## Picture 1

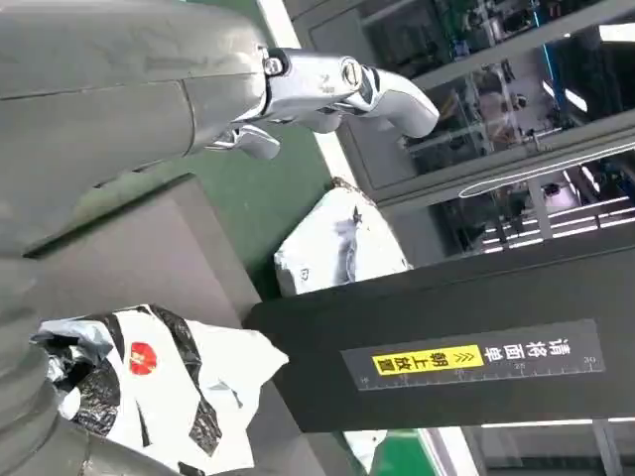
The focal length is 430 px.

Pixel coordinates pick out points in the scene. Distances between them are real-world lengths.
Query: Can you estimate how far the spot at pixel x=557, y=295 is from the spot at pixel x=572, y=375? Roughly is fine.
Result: 78 millimetres
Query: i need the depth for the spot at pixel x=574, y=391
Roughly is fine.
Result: 352 millimetres
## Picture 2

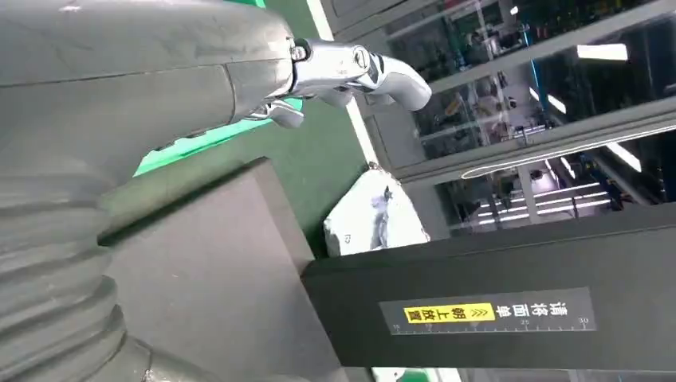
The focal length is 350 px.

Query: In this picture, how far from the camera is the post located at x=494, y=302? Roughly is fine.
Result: 366 millimetres
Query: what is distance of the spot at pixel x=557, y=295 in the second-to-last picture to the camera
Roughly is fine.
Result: 322 millimetres
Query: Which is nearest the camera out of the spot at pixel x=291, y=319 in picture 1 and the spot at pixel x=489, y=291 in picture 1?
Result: the spot at pixel x=489, y=291 in picture 1
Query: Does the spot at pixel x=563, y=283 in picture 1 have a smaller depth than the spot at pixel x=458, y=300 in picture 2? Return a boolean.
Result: true
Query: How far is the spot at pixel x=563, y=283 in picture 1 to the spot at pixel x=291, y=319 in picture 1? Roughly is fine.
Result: 242 millimetres
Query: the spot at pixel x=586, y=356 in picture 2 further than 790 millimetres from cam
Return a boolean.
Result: false
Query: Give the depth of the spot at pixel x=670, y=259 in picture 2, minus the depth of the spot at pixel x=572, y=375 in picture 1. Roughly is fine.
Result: -56 millimetres
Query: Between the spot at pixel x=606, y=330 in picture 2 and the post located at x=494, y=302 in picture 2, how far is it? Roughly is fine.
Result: 102 millimetres
